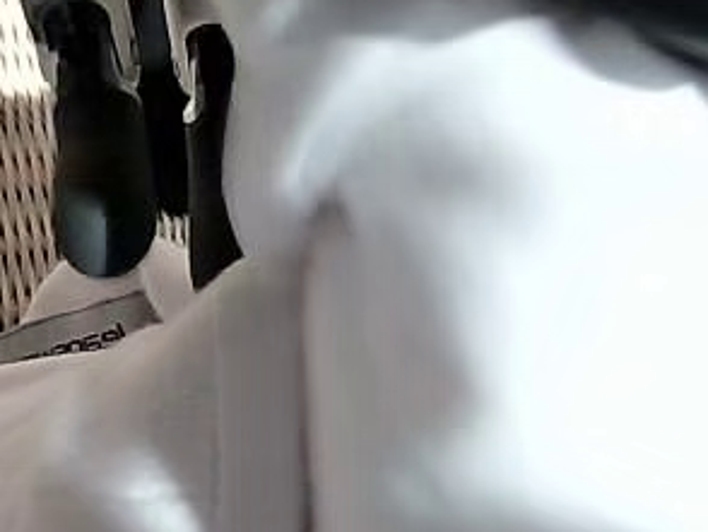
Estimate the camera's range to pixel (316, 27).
68mm
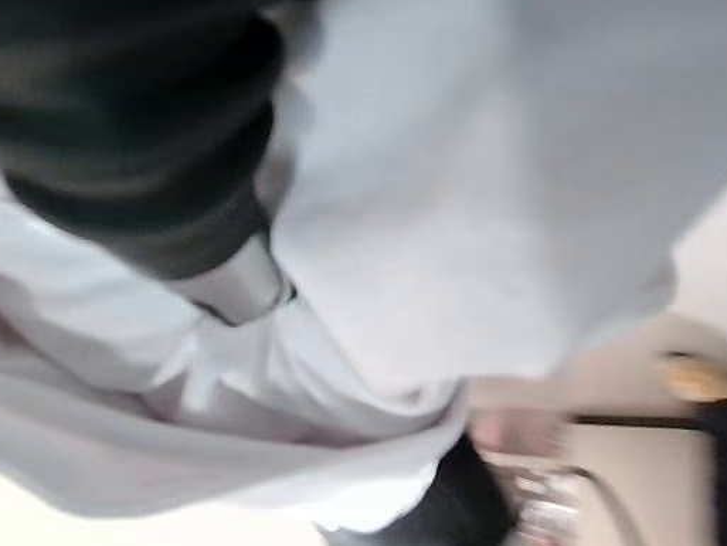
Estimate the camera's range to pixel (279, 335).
120mm
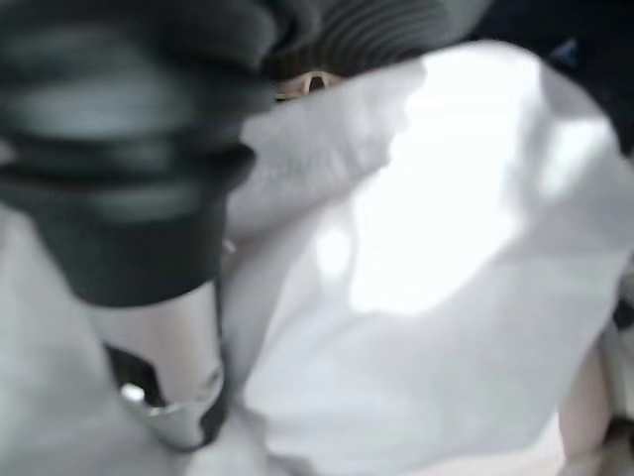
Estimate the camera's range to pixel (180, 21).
49mm
